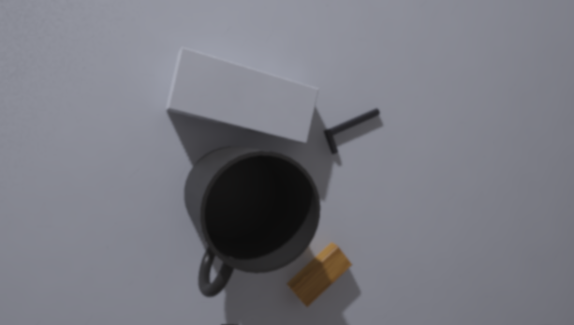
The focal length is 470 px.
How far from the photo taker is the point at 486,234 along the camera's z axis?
0.54m

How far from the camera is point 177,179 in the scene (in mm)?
426

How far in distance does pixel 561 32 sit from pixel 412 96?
22.5 cm

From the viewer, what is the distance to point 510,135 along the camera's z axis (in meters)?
0.54

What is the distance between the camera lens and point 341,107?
0.47 meters

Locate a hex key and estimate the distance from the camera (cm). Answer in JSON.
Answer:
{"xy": [345, 126], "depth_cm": 46.6}

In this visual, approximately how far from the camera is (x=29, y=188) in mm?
391

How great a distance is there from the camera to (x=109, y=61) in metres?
0.40

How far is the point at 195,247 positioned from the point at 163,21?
20.3 centimetres

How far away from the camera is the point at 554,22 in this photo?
0.55m

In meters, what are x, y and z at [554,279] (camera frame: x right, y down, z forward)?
(0.346, 0.151, 0.576)

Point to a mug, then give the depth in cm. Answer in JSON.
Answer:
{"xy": [250, 212], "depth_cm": 44.4}

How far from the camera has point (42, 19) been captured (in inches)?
15.26

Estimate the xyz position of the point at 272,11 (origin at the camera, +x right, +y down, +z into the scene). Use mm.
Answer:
(-13, -141, 443)

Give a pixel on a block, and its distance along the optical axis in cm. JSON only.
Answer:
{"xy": [319, 273], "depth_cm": 45.5}

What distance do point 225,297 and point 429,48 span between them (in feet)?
1.09
